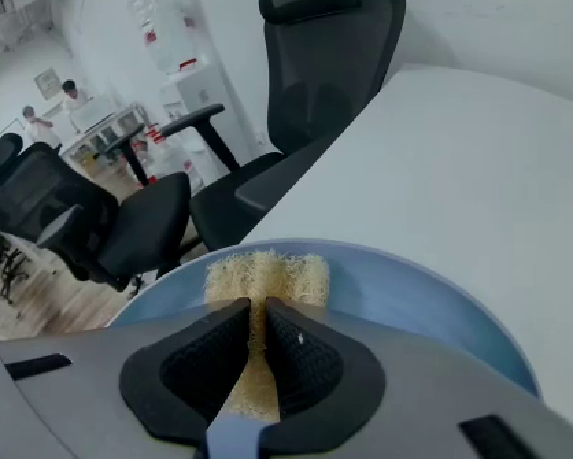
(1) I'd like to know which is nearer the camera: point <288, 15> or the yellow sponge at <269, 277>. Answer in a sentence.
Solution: Of point <288, 15> and the yellow sponge at <269, 277>, nearest the camera position is the yellow sponge at <269, 277>.
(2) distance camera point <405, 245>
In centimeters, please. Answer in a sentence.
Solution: The estimated depth of point <405, 245> from the camera is 14.6 centimeters.
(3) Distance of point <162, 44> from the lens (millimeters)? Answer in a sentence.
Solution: Measured from the camera, point <162, 44> is 624 millimeters away.
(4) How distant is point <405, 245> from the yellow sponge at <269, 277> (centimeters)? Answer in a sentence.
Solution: Taking depth into account, the yellow sponge at <269, 277> and point <405, 245> are 10.0 centimeters apart.
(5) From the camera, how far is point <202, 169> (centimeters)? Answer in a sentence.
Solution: The camera is separated from point <202, 169> by 120.9 centimeters.
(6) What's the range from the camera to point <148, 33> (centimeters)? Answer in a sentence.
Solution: Point <148, 33> has a depth from the camera of 57.6 centimeters.
